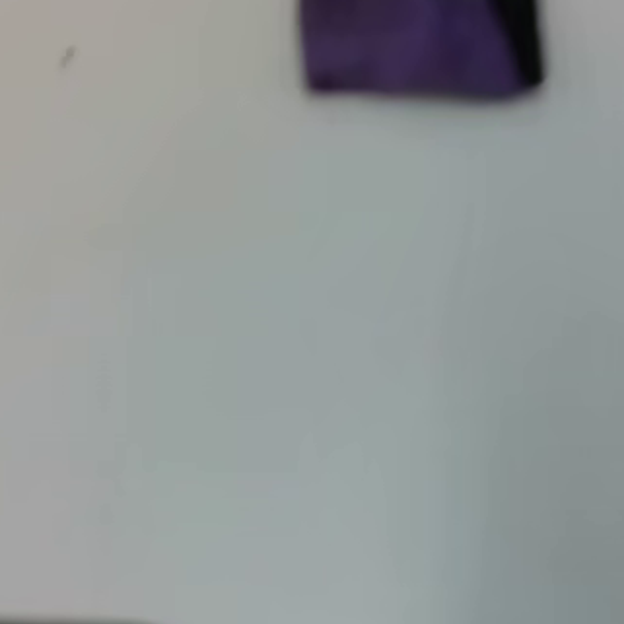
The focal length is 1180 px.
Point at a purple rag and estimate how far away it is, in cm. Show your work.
Pixel: (434, 30)
Edge pixels: (302, 30), (537, 30)
Size in pixels = 537 - 302 = 235 px
Actual size ≈ 10.4 cm
Depth = focal length * actual size / size in pixels = 1180 * 10.4 / 235 = 52.2 cm
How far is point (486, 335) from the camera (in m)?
0.492
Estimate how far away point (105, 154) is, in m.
0.516
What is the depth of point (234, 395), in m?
0.483
